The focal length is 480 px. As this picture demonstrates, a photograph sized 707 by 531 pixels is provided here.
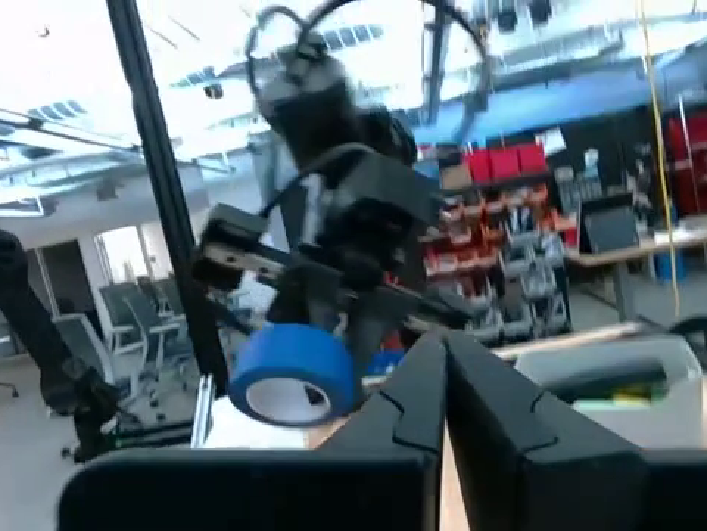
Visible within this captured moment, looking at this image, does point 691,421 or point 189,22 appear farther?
point 189,22

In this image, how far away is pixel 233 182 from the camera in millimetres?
5033

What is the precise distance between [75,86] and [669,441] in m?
4.772

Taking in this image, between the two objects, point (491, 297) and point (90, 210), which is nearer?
point (491, 297)

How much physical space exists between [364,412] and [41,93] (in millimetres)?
4963

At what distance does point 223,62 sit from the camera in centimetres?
424.8

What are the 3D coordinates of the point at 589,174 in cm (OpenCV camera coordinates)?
(245.4, -94.2, 473.8)

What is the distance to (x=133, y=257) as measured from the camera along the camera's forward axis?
187.12 inches

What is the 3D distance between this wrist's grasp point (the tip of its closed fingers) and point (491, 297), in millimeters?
2368

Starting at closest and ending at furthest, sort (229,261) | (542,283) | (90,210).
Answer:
(229,261), (542,283), (90,210)

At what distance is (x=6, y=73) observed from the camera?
3868 millimetres

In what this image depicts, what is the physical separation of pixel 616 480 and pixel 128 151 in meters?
5.373

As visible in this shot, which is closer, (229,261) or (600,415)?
(229,261)

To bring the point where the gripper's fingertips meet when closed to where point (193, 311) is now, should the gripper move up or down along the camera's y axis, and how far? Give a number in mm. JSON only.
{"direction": "down", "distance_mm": 56}

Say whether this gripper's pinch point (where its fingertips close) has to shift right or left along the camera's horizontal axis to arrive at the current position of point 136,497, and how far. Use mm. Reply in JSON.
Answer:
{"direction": "left", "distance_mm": 36}

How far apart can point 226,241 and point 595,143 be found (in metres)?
5.255

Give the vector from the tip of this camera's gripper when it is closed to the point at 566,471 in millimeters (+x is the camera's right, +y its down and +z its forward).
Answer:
(1, 1, -62)

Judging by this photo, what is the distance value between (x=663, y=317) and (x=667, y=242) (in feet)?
5.379

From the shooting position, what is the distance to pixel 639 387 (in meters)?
0.531

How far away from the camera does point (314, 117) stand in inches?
12.45

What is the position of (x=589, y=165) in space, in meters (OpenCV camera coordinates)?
(2.450, -1.032, 4.729)

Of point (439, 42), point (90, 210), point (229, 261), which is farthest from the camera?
point (90, 210)

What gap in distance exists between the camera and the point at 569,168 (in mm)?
4789

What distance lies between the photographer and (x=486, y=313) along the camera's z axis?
2.391 meters

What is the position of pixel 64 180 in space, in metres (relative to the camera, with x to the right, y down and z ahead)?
(-2.860, -0.841, 4.954)

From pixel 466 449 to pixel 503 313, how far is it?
241.4 centimetres

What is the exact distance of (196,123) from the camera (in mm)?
4870
